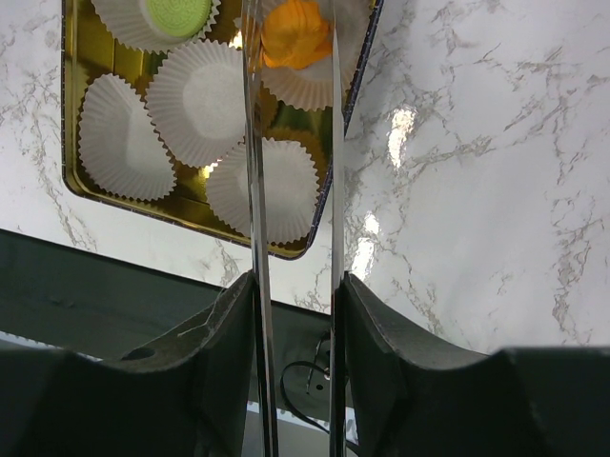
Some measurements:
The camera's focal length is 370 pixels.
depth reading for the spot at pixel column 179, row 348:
7.6 centimeters
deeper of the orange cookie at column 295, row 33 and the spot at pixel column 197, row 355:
the orange cookie at column 295, row 33
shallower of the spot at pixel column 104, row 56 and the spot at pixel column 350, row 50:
the spot at pixel column 350, row 50
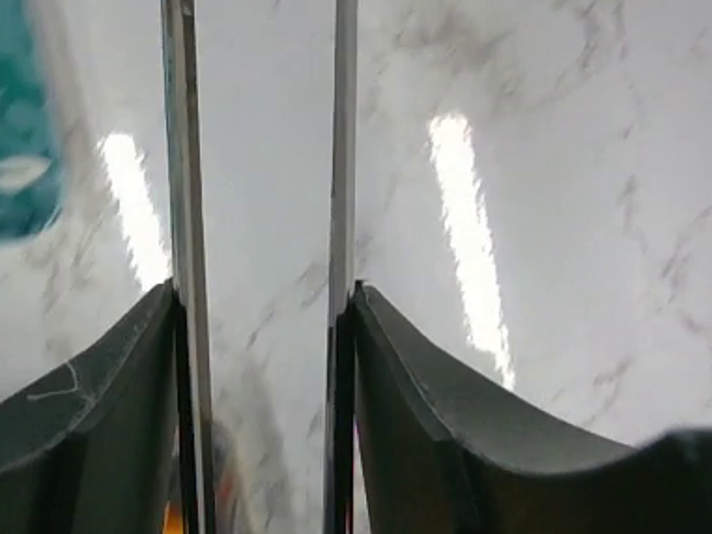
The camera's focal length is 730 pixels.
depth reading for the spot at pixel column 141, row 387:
10.1 centimeters
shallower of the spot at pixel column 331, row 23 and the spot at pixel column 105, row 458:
the spot at pixel column 105, row 458
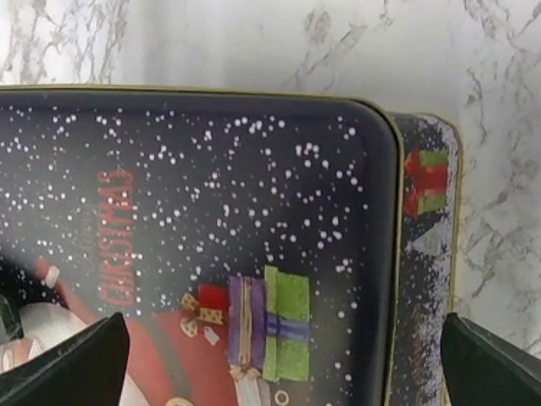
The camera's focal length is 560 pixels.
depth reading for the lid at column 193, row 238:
15.6 centimeters
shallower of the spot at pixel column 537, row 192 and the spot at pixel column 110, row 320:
the spot at pixel column 110, row 320
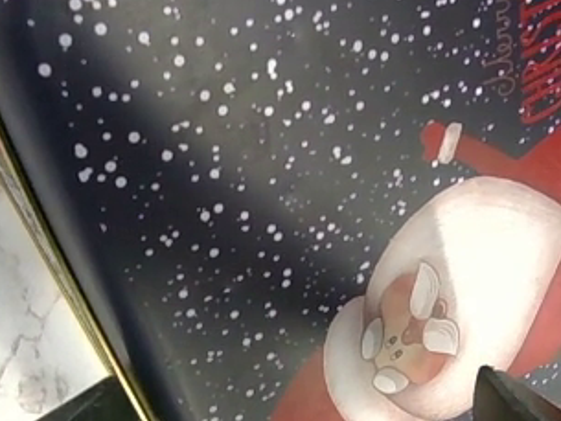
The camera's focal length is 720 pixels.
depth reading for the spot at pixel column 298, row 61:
11.6 centimeters
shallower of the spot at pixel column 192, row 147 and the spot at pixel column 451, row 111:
the spot at pixel column 192, row 147
